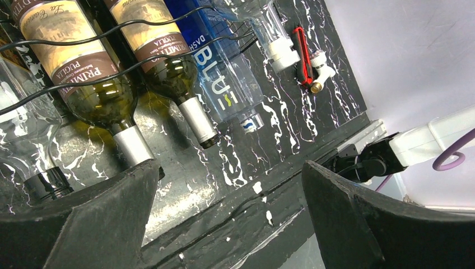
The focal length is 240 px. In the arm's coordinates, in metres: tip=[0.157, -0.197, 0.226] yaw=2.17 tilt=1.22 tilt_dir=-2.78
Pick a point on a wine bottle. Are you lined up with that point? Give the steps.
Wine bottle: at (53, 21)
Spot straight below the gripper: (140, 186)
Offset right in the image ≈ -0.119 m
Offset up in the image ≈ 0.145 m
Image right, in the arm's axes = (cos(yaw), sin(yaw)) = (cos(2.17), sin(2.17)) = (-0.564, 0.826)
Image up, in the arm's axes = (-sin(yaw), cos(yaw)) = (-0.826, -0.564)
Move = offset right · image right + offset up · image up = -0.119 · (-0.564, 0.826) + 0.145 · (-0.826, -0.564) = (-0.053, -0.180) m
Goal = tip + move = (0.157, -0.197) + (-0.053, -0.180) = (0.104, -0.377) m
Length of the move = √((-0.053)² + (-0.180)²) = 0.188 m
Lined up (within 0.02 m)? 0.188 ≥ 0.02, so no
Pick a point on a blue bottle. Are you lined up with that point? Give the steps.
Blue bottle: at (228, 82)
Spot straight below the gripper: (140, 186)
Offset right in the image ≈ 0.086 m
Offset up in the image ≈ 0.145 m
Image right, in the arm's axes = (cos(yaw), sin(yaw)) = (cos(2.17), sin(2.17)) = (-0.564, 0.826)
Image up, in the arm's axes = (-sin(yaw), cos(yaw)) = (-0.826, -0.564)
Move = offset right · image right + offset up · image up = 0.086 · (-0.564, 0.826) + 0.145 · (-0.826, -0.564) = (-0.168, -0.011) m
Goal = tip + move = (0.157, -0.197) + (-0.168, -0.011) = (-0.011, -0.208) m
Length of the move = √((-0.168)² + (-0.011)²) = 0.168 m
Lined up (within 0.02 m)? 0.168 ≥ 0.02, so no
